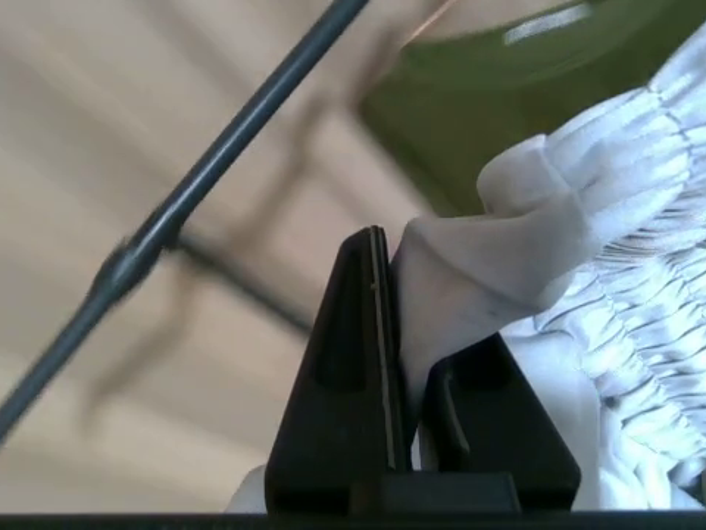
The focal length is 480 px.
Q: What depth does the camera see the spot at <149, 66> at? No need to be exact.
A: About 50 centimetres.
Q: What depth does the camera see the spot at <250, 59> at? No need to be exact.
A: About 48 centimetres.
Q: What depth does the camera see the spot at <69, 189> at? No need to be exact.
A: About 46 centimetres.
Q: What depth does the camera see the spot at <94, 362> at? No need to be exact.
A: About 56 centimetres.
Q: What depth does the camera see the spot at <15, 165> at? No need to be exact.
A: About 42 centimetres.
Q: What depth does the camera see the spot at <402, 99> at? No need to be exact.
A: About 58 centimetres.
